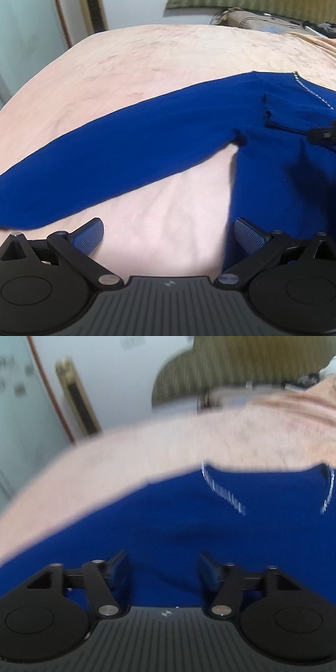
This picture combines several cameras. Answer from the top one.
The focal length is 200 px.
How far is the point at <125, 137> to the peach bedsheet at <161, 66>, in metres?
0.192 metres
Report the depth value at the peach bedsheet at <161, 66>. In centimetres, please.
33.5 centimetres
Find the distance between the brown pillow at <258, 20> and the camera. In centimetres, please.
77.0 centimetres
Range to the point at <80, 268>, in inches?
2.5 inches
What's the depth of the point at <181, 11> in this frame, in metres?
1.064 metres
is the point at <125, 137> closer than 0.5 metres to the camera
yes
